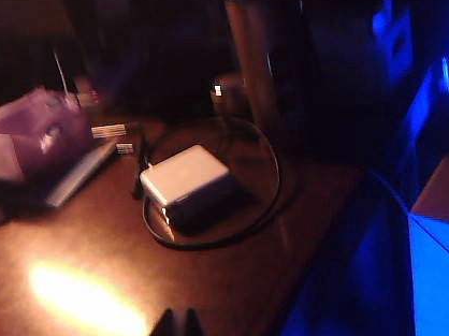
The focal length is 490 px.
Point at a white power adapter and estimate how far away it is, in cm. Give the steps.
Position in the image: (190, 180)
Endpoints: (155, 204), (218, 159)
Span in the image = √((218 − 155)² + (204 − 159)²) = 77 px
Actual span ≈ 8.3 cm
Distance = focal length × actual span ÷ span in the image = 490 × 8.3 ÷ 77 = 52.8 cm
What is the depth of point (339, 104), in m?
0.628
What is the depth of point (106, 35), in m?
0.802
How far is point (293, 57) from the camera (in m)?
0.519
